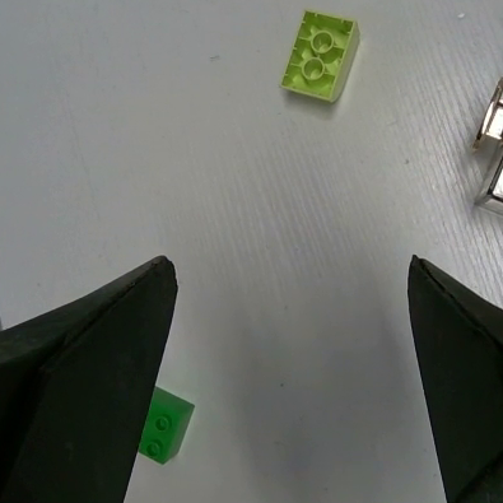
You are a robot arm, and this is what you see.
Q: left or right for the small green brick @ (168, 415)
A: left
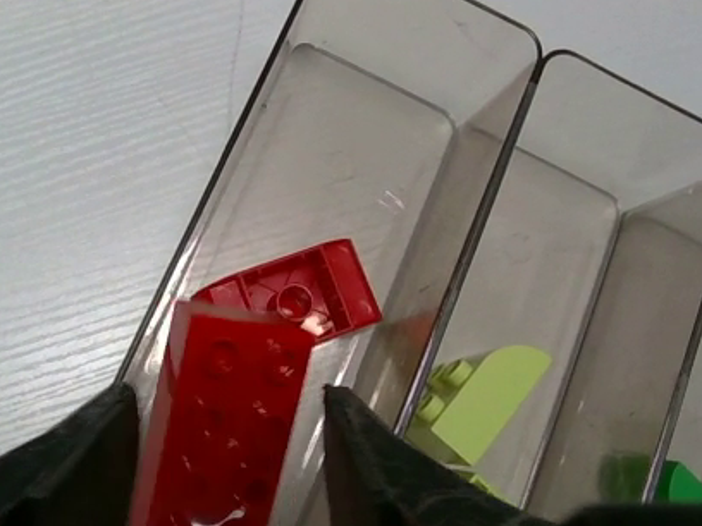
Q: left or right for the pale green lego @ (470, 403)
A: right
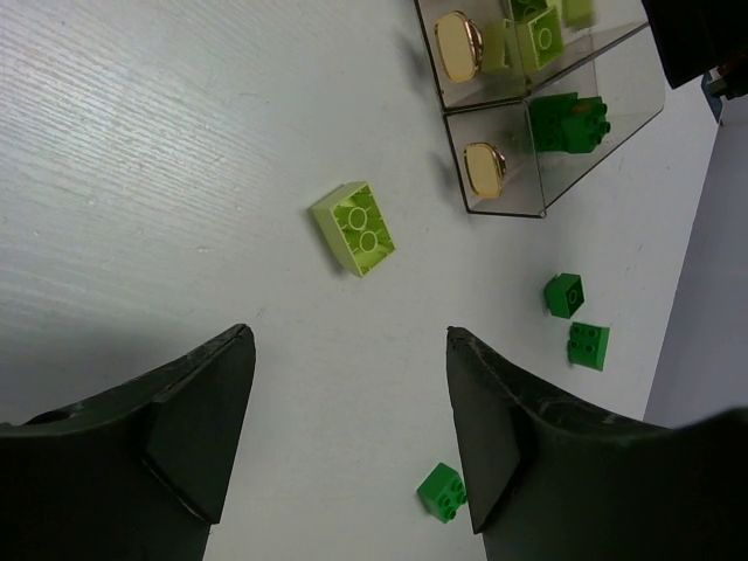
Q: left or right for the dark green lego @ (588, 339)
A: right
